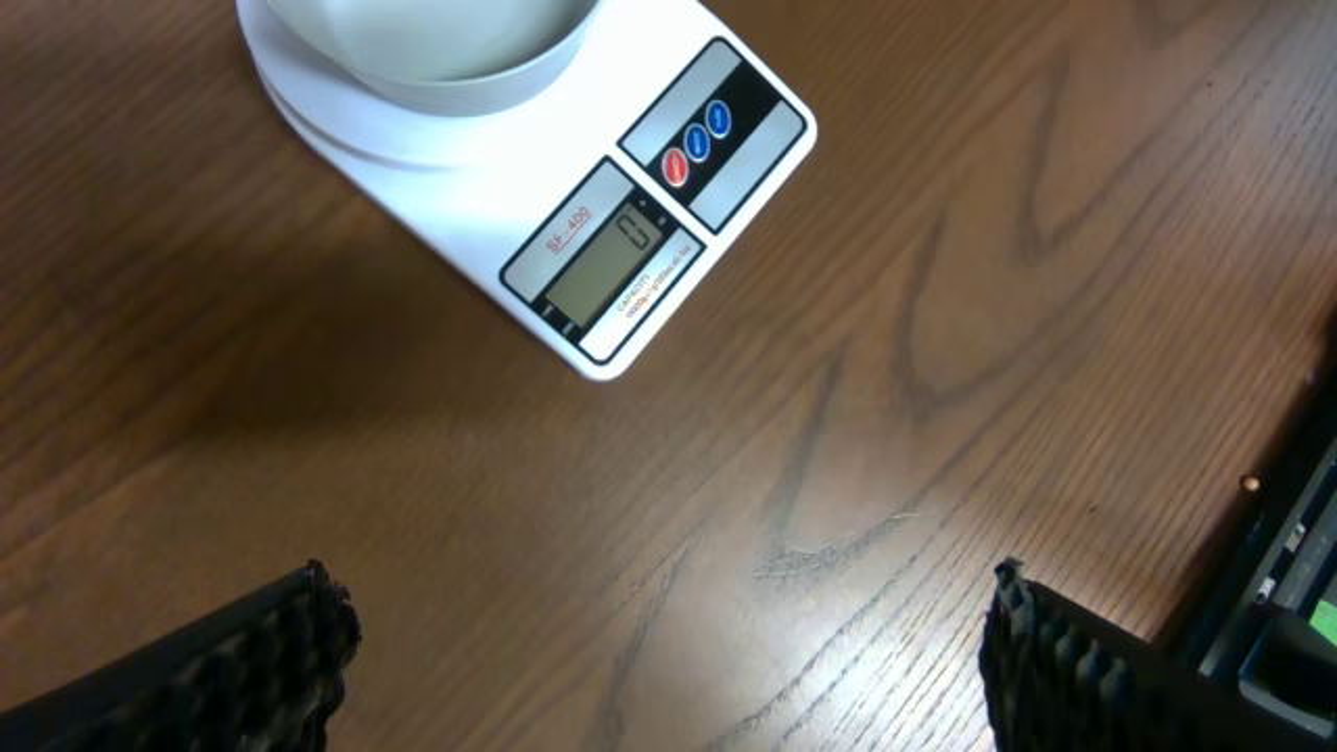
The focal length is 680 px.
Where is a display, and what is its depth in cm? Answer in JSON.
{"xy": [592, 280], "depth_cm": 27.1}
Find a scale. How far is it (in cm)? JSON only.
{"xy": [581, 197], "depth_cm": 27.1}
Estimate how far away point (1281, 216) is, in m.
0.342
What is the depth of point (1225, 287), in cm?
33.3
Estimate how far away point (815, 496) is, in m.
0.293
